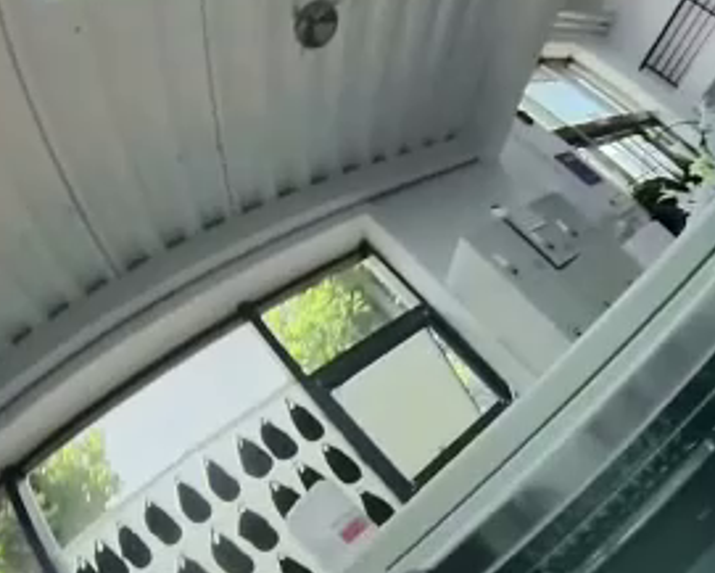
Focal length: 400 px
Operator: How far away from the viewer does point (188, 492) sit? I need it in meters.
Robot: 1.967
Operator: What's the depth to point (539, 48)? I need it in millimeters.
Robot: 2570
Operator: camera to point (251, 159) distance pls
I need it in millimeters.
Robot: 2402
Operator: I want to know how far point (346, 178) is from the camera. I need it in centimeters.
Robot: 289.6
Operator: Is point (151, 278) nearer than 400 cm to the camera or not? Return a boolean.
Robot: True
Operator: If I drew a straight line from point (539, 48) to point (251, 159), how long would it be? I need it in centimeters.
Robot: 205.2
